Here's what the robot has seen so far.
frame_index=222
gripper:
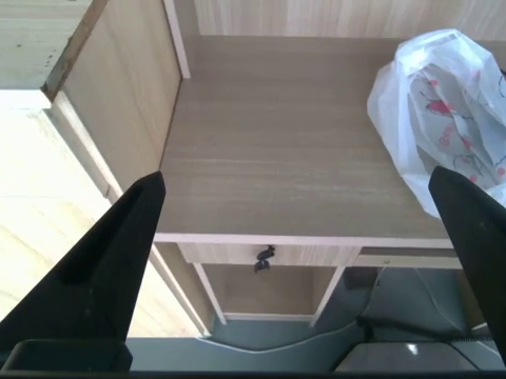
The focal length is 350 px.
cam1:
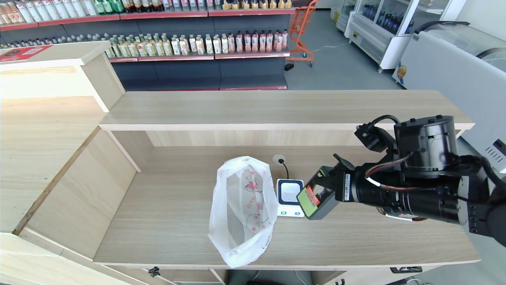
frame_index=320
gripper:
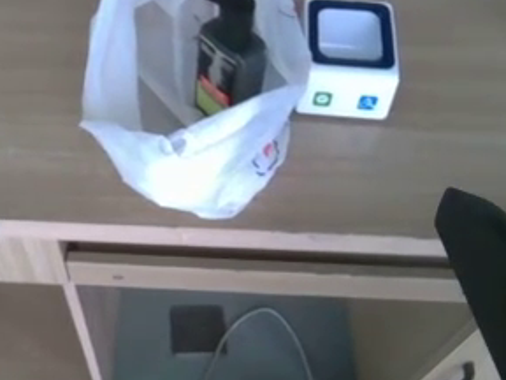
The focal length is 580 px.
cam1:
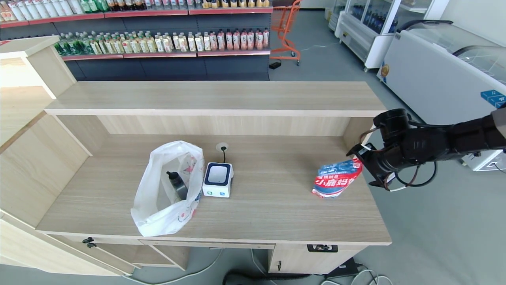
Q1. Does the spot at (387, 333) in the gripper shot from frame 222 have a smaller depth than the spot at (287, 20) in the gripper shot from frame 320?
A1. No.

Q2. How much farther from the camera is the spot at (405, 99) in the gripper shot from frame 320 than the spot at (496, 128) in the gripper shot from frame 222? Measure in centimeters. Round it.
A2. 13

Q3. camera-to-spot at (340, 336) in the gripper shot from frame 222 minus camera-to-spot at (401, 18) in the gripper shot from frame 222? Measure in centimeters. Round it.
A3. 36

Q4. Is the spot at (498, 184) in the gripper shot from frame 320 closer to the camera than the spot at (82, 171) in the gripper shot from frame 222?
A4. No.

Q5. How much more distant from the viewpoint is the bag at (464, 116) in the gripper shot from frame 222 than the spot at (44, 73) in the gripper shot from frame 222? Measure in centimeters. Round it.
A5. 31

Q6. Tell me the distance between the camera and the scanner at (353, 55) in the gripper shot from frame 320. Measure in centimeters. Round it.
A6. 60

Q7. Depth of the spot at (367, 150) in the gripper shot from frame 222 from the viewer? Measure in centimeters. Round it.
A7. 56

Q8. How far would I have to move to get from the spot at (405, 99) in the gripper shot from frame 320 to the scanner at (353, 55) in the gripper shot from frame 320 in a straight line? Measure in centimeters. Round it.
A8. 9

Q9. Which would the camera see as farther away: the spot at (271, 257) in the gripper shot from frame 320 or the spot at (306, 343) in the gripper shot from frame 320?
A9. spot at (306, 343) in the gripper shot from frame 320

